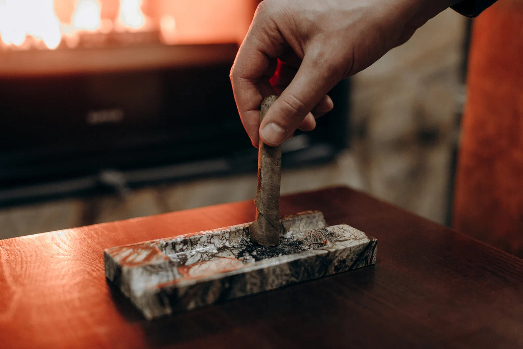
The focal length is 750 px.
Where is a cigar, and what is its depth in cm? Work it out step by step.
Pixel: (268, 190)
Edges: (265, 245), (270, 96)
Span in the image = √((270 − 265)² + (245 − 96)²) = 149 px
Physical span ≈ 11.2 cm
Distance = focal length × physical span / span in the image = 750 × 11.2 / 149 = 56.4 cm
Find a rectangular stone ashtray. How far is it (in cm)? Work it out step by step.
Pixel: (231, 264)
Edges: (110, 280), (376, 240)
Span in the image = √((376 − 110)² + (280 − 240)²) = 269 px
Physical span ≈ 18.7 cm
Distance = focal length × physical span / span in the image = 750 × 18.7 / 269 = 52.1 cm
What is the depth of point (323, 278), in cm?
52.8
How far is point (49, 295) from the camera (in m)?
0.502
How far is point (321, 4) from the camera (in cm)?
55.2
